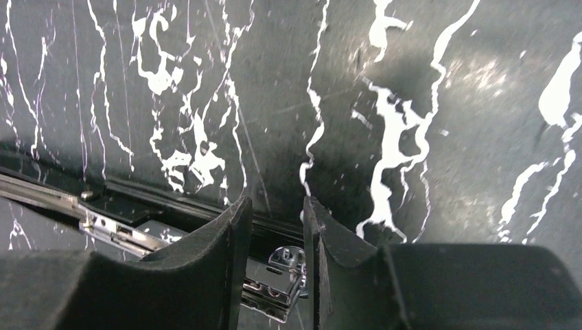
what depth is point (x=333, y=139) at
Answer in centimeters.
14.1
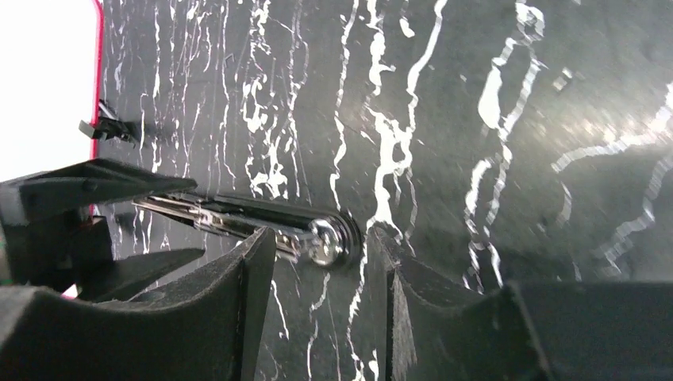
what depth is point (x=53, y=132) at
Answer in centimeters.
41.0
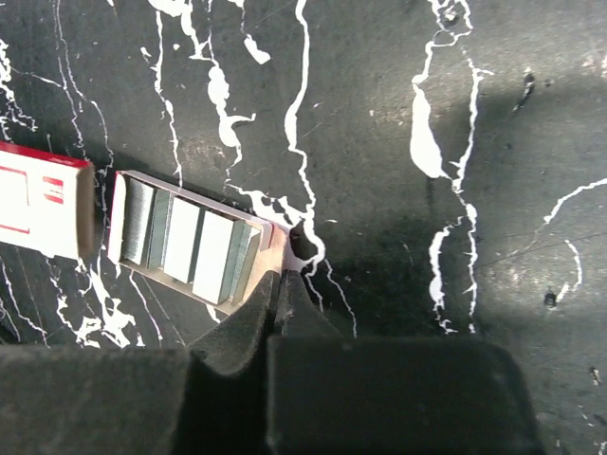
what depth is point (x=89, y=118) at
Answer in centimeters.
17.4
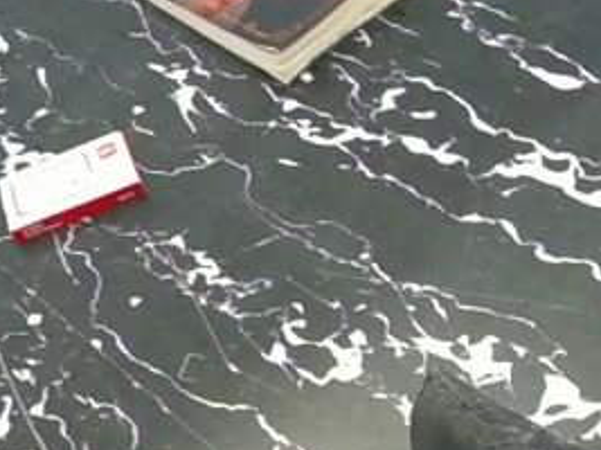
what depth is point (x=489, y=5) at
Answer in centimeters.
52.9
